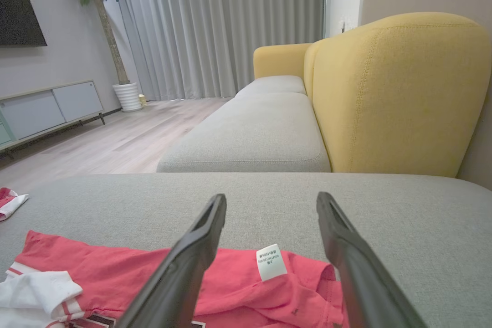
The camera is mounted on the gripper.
For this image, determine the depth of the care label at (269, 256). Measure in cm.
Answer:
22.0 centimeters
What does the care label at (269, 256) measure across? Measure in cm.
Answer:
2.5 centimeters
Which one is closer to the lens, the cloth at (293, 299) or the white ribbed pot, in this image?
Answer:
the cloth
The care label at (269, 256) from the cloth at (293, 299), distance? Measure in cm.
Answer:
4.5 centimeters
